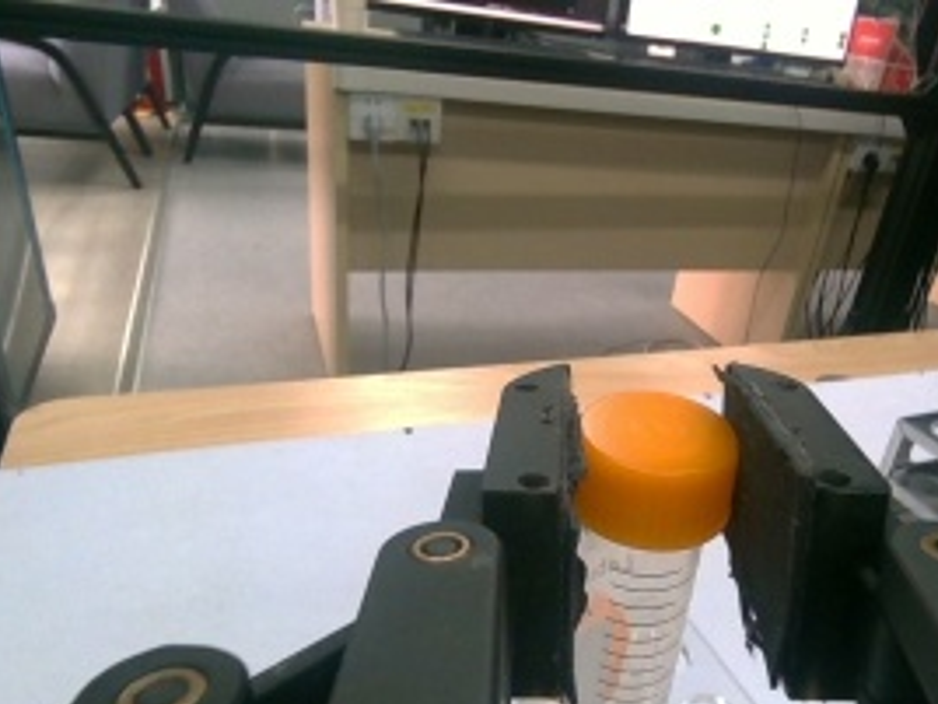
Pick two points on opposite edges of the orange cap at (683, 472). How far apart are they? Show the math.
True size ≈ 1.8 cm
Edges: (590, 468), (734, 475)
Size in pixels = √((734 − 590)² + (475 − 468)²) = 144 px
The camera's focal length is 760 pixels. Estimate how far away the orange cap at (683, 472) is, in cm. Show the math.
Distance from the camera = focal length × true size ÷ size in pixels = 760 × 1.8 ÷ 144 = 9.5 cm
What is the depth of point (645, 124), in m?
1.577
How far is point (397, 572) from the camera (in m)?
0.067
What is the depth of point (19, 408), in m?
1.398
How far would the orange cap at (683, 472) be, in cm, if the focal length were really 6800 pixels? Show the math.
Distance from the camera = focal length × true size ÷ size in pixels = 6800 × 1.8 ÷ 144 = 85.0 cm
